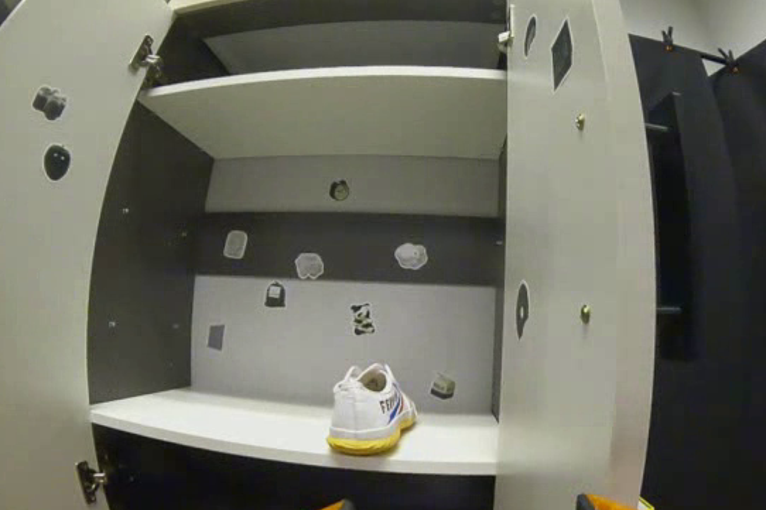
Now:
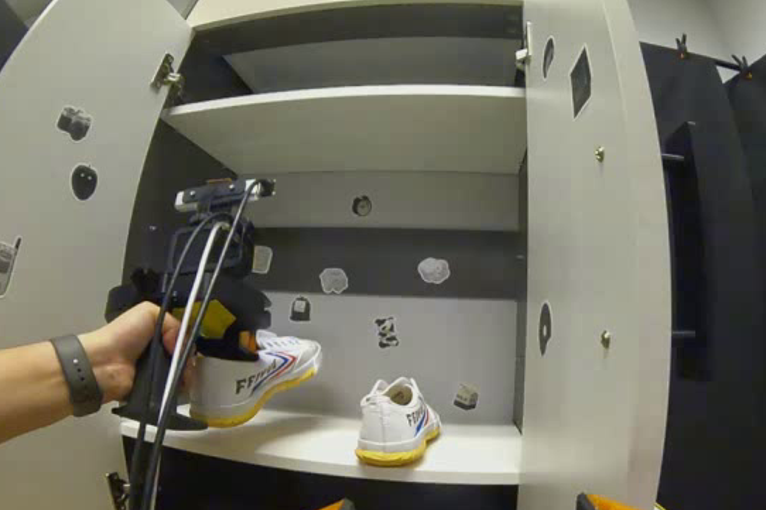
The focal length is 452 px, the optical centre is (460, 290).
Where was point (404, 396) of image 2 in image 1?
[378, 382]
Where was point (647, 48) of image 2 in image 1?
[635, 39]
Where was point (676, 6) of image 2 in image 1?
[664, 1]
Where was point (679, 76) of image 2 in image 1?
[664, 68]
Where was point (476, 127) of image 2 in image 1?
[456, 111]
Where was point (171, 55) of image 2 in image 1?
[151, 37]
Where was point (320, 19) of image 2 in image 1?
[302, 2]
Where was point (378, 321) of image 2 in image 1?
[353, 307]
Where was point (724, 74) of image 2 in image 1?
[709, 67]
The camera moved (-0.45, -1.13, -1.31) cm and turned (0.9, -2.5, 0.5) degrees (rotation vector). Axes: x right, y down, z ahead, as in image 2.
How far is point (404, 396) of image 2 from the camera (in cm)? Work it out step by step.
In image 1: (378, 382)
Lens distortion: too large to triangulate
Depth by eye ~ 50.0 cm
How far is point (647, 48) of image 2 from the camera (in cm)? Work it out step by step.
In image 1: (635, 39)
Lens distortion: too large to triangulate
Depth by eye ~ 96.2 cm
